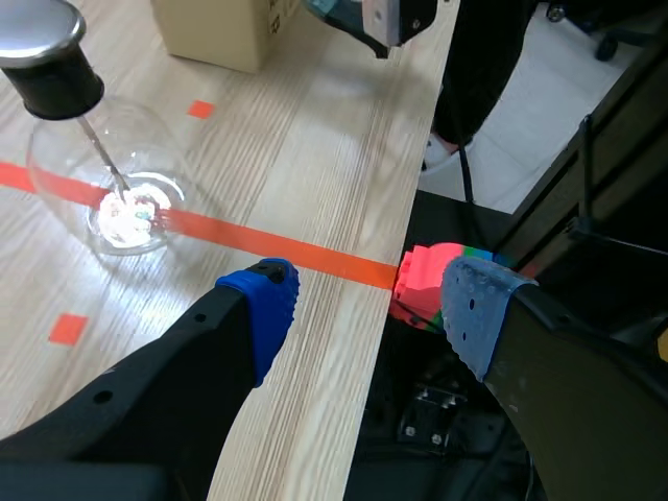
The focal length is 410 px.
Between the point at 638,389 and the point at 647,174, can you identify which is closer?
the point at 638,389

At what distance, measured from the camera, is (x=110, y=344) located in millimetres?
275

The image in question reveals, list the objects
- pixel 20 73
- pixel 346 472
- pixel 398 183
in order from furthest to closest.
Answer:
pixel 398 183
pixel 346 472
pixel 20 73

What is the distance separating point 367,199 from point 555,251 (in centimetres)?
18.4

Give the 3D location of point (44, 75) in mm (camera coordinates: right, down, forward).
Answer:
(-139, -87, 192)

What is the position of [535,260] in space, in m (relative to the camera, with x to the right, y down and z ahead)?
(0.093, 0.001, 0.191)

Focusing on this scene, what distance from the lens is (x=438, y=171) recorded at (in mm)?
1245

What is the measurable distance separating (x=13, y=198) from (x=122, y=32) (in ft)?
0.685

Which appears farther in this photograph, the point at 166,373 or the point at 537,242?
the point at 537,242

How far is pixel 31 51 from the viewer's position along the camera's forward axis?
0.180m

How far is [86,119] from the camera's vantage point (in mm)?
221

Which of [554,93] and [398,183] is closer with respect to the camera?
[398,183]

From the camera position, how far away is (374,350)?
0.924ft

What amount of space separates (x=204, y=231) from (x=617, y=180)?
26.7cm

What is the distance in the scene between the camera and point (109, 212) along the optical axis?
0.852ft

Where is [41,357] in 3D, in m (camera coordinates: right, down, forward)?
(-0.196, 0.065, 0.269)

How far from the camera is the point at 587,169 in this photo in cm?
16.3

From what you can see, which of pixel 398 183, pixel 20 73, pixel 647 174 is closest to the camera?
pixel 647 174

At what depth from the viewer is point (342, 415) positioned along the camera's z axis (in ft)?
0.858

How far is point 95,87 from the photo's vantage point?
217mm

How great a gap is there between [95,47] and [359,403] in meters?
0.419

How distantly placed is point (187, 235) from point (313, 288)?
10.7 cm

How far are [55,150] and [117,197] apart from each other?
4.0 cm
